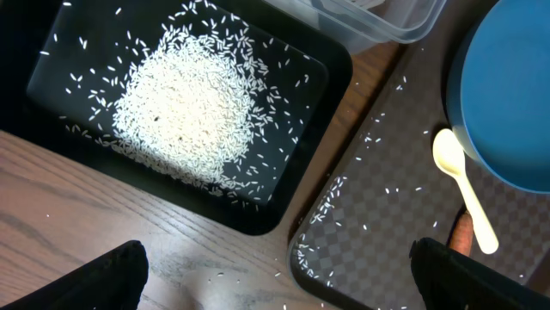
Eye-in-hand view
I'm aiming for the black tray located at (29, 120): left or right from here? The black tray located at (29, 120)? left.
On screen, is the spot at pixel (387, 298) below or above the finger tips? The spot at pixel (387, 298) appears below the finger tips in the camera image.
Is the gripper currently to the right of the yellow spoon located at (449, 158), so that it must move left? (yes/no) no
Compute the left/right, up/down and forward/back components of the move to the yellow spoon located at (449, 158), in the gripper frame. The gripper should go 0.183 meters to the right, 0.060 meters down and 0.191 meters forward.
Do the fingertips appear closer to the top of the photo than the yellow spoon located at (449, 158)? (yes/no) No.
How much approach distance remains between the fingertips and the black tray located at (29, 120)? About 0.166 meters, forward only.
